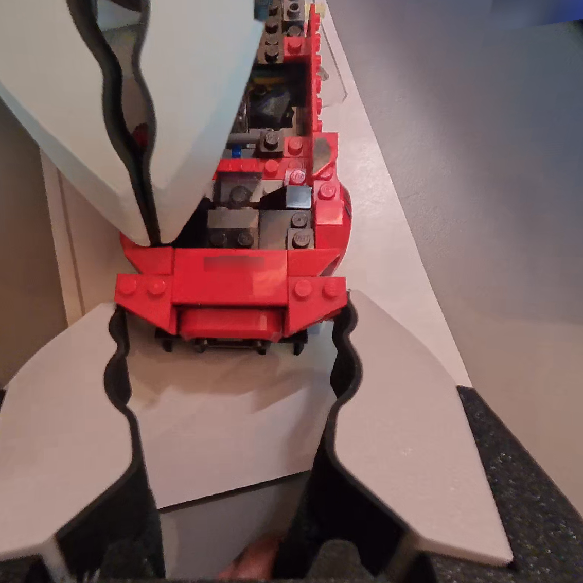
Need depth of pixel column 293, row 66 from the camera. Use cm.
16.1
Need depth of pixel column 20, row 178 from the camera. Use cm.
15.4
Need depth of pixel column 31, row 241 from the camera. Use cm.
14.7
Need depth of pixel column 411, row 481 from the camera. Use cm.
7.0
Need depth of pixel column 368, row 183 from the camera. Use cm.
16.8
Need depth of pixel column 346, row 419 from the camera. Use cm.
8.2
